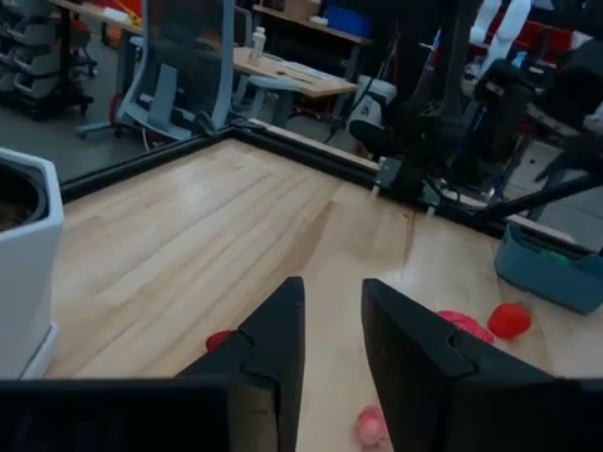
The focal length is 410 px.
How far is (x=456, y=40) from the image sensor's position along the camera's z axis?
673 mm

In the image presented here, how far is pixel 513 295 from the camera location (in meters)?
0.567

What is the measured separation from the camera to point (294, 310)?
85 mm

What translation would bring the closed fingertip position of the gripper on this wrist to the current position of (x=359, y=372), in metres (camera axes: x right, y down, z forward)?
(0.043, 0.110, 0.252)

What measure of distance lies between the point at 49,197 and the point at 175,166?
42.4cm

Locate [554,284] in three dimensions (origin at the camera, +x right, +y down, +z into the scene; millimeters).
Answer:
(355, 82, 570)

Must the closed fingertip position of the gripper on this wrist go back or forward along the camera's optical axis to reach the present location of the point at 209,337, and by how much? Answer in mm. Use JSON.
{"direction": "forward", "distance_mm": 240}

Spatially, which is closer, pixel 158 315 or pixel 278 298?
pixel 278 298

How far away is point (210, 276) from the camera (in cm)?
42.0

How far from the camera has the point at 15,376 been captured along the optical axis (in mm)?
241

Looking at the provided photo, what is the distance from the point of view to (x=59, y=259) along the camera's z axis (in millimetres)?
382

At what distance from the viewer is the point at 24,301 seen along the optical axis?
0.214m

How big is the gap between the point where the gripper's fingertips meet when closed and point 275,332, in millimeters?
38

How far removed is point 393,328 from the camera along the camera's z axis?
0.265 ft

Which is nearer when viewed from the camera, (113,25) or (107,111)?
(113,25)

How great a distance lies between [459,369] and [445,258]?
58.2 cm

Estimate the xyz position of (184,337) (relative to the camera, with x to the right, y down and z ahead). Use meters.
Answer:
(-0.099, 0.094, 0.341)

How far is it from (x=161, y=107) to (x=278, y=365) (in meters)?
1.861

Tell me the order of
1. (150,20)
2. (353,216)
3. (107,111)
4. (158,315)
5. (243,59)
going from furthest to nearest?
(107,111)
(243,59)
(150,20)
(353,216)
(158,315)

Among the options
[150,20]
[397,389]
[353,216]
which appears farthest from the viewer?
[150,20]

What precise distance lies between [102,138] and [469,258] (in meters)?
2.744

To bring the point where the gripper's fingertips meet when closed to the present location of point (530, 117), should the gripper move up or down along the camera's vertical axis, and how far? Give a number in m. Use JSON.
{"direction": "up", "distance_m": 0.151}

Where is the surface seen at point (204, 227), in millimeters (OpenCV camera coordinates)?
(-120, 2, 502)

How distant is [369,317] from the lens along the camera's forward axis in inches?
3.88

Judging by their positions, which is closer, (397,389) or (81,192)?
(397,389)

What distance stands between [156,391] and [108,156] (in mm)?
2836

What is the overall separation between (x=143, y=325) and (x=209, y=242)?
0.500ft
